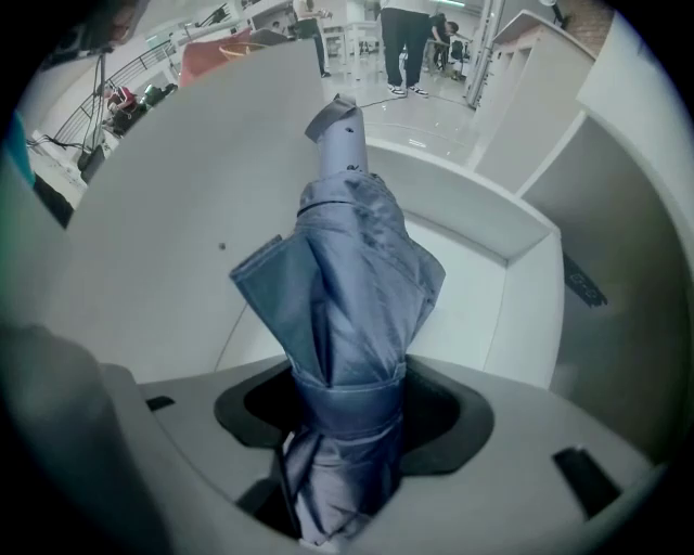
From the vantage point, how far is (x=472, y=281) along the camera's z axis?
1.617 ft

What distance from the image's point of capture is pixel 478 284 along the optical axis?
48.7 centimetres

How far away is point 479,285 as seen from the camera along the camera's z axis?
0.49 meters

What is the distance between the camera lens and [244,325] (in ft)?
1.66

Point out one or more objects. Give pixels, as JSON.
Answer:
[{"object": "folded blue umbrella", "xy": [352, 281]}]

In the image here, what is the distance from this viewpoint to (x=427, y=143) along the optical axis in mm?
782

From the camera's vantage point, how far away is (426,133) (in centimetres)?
82.2
